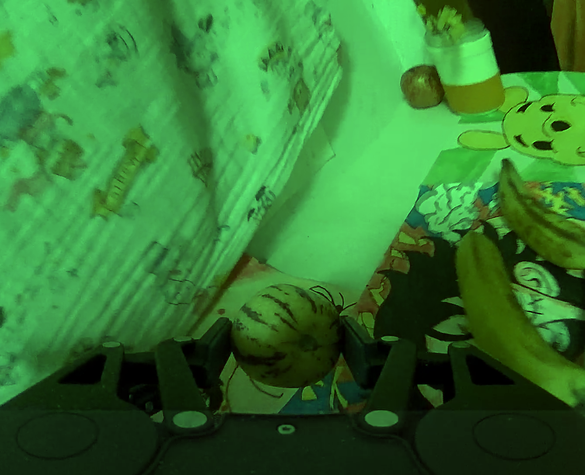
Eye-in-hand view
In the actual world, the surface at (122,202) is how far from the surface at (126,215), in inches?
Roughly 0.4 in

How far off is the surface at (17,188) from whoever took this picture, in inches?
Roughly 6.3 in

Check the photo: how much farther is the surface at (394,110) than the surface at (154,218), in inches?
Roughly 7.9 in

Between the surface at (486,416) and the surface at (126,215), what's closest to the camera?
The surface at (486,416)

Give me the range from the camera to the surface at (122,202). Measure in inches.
Roughly 8.4 in

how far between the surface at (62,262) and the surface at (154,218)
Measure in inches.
Roughly 3.1 in

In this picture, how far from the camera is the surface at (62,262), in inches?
Roughly 7.4 in

